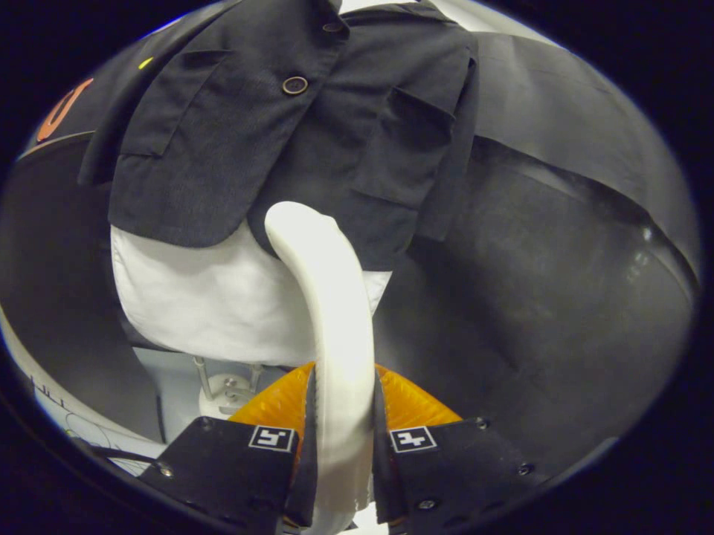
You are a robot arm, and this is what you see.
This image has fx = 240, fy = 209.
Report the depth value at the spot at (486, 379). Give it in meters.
0.365 metres

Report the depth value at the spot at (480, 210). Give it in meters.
0.389 metres

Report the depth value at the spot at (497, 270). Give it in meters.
0.373 metres

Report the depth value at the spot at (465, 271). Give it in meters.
0.421 metres

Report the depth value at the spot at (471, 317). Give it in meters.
0.409 metres

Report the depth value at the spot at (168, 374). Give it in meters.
0.598 metres

